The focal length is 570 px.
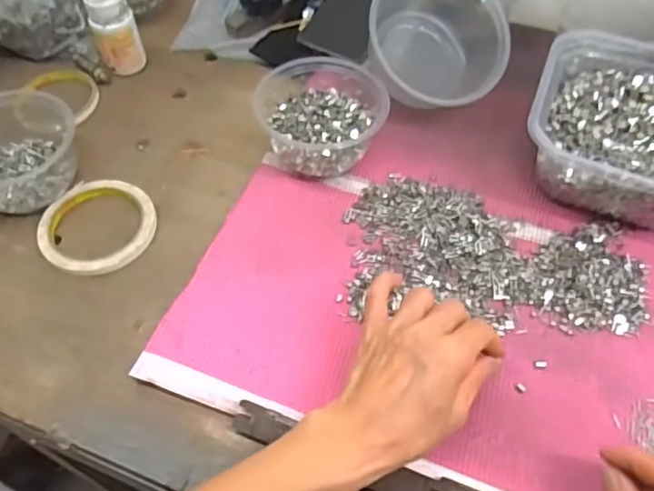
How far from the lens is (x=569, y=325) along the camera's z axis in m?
0.432

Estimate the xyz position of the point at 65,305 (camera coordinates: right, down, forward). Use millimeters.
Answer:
(-209, 48, 454)

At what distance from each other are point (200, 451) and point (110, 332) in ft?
0.396

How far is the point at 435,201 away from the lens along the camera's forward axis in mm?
493

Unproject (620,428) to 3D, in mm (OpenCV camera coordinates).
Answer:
(202, 126, 390)

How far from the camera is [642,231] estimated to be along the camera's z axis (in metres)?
0.483

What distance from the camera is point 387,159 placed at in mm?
531

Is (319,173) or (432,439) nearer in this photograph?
(432,439)

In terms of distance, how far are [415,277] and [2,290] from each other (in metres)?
0.338

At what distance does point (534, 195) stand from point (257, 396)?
30.5cm

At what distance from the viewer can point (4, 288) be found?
1.525 ft

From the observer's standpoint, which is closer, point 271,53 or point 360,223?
point 360,223

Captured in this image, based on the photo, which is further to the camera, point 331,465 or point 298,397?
point 298,397

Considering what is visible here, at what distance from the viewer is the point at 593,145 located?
1.576 ft

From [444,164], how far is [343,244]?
13.6cm

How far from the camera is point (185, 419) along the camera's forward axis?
40.5 cm

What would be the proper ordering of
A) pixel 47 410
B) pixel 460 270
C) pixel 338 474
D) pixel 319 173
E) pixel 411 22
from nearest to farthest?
pixel 338 474 < pixel 47 410 < pixel 460 270 < pixel 319 173 < pixel 411 22

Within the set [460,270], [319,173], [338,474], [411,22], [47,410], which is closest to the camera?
[338,474]

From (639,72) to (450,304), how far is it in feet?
1.029

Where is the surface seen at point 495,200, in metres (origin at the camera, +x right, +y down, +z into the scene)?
(0.152, -0.041, 0.512)

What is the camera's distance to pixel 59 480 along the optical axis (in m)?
1.001

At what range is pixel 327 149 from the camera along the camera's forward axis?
0.508 m

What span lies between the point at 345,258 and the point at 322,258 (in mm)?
19
